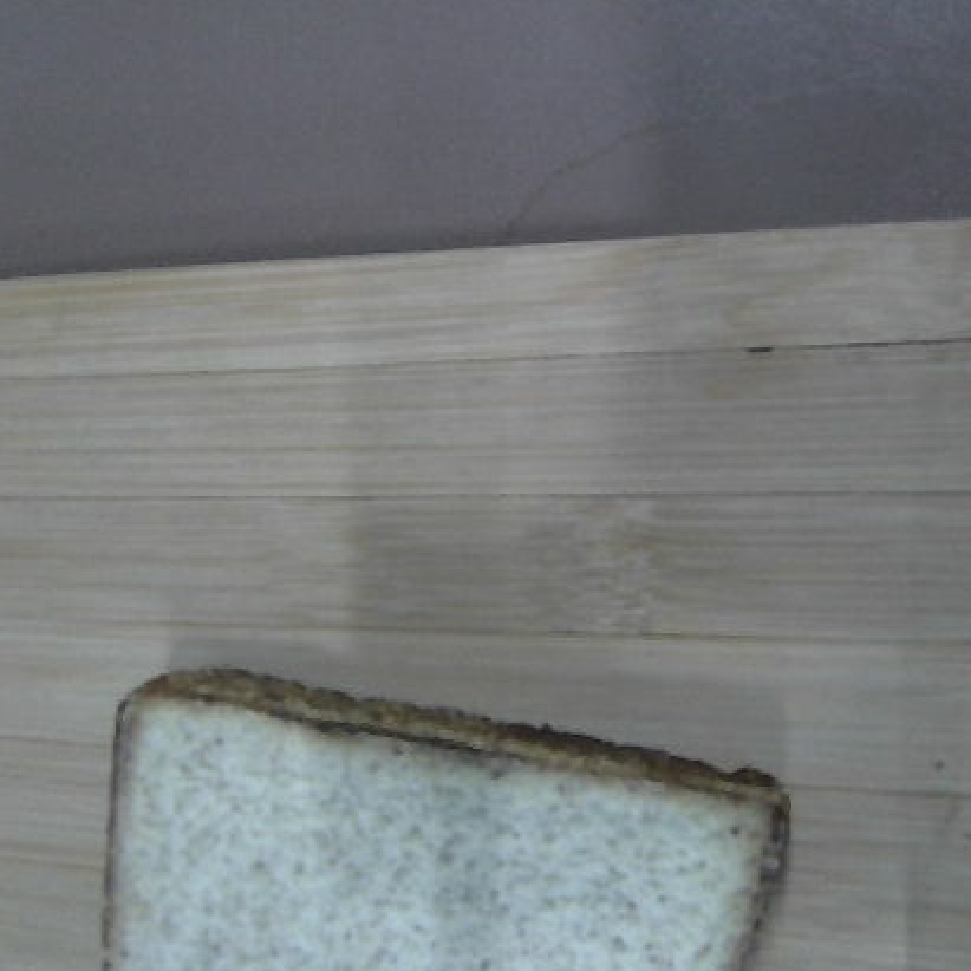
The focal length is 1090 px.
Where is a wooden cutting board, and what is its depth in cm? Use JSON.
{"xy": [941, 525], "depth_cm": 16.3}
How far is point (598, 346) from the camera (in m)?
0.177
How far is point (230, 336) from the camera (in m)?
0.195
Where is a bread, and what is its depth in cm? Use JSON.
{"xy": [320, 844], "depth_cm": 16.9}
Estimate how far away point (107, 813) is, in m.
0.198
